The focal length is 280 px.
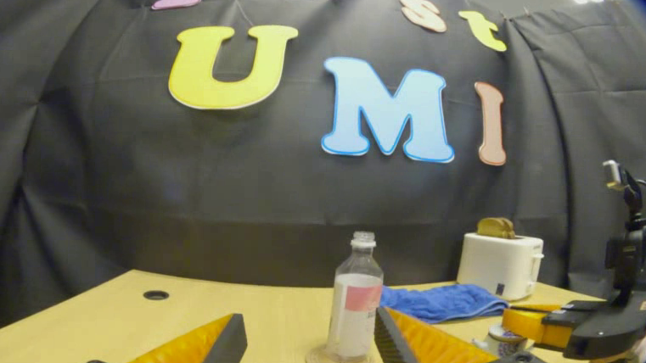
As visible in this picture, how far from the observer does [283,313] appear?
48.0 cm

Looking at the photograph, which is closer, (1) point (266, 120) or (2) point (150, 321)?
(2) point (150, 321)

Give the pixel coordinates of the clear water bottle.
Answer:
[355, 301]

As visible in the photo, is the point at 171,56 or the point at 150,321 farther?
the point at 171,56

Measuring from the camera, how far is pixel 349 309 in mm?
307

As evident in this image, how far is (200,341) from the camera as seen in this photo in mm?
93

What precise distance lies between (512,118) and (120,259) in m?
1.350

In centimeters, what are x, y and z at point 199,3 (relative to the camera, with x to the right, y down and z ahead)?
(-39.6, -69.9, 65.9)

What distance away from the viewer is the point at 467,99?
0.749m

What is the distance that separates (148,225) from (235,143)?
327 mm

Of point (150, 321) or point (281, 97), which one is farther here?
point (281, 97)

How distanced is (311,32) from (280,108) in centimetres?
30.8

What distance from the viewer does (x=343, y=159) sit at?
0.659 meters

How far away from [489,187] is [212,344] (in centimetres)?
84.7

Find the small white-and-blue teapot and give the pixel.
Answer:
[506, 346]

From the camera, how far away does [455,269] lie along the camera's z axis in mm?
686

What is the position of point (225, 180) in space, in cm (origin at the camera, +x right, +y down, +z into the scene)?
(-23.0, -0.5, 61.2)

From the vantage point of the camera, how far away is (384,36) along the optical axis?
2.398ft

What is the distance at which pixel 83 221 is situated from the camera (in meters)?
0.539
